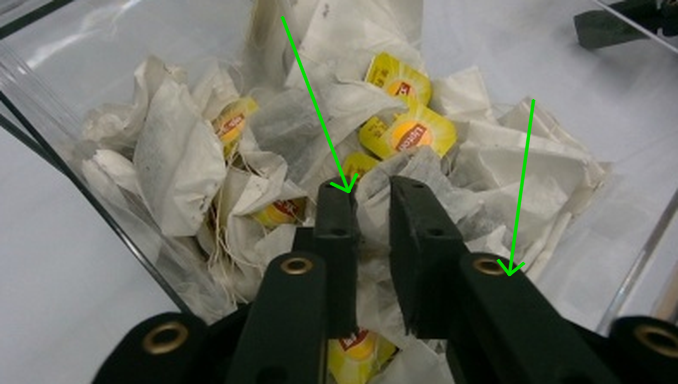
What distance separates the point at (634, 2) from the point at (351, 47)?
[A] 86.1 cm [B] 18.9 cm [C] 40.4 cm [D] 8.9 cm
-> [B]
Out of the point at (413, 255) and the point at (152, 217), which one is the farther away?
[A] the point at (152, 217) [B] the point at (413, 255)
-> [A]
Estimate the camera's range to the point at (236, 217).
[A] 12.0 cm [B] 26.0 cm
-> [A]
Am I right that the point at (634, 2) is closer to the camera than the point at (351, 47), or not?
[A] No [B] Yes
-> [A]
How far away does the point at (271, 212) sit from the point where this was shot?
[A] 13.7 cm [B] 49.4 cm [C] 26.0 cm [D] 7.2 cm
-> [A]
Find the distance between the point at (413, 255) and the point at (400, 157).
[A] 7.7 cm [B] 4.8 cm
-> [B]
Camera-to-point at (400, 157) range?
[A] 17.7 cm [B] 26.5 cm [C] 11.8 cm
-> [C]
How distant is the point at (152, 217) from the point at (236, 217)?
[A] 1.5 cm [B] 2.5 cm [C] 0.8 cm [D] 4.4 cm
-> [D]
